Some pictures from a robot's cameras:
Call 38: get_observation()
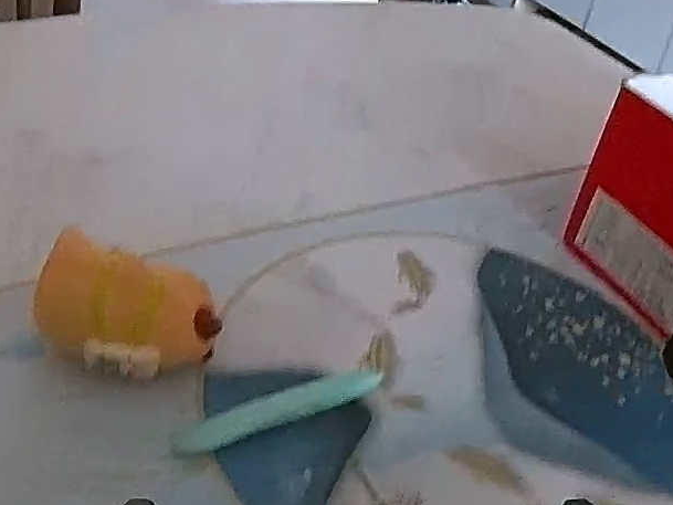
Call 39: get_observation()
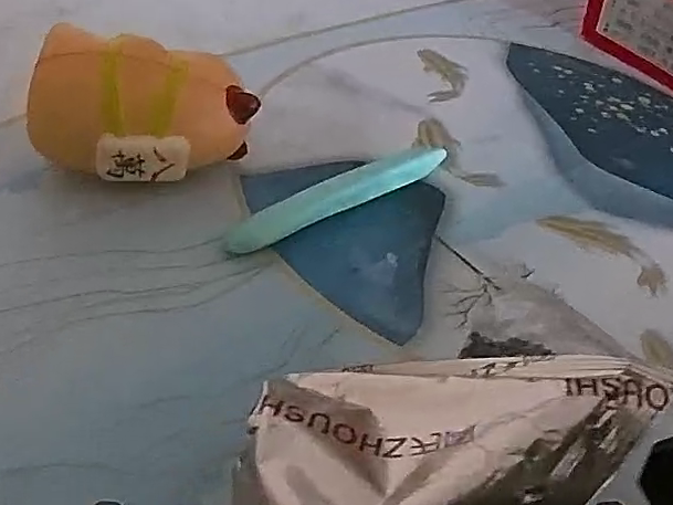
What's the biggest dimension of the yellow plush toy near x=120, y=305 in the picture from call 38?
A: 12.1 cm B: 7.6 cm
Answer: B
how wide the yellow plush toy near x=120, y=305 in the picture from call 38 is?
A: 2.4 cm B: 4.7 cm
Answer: B
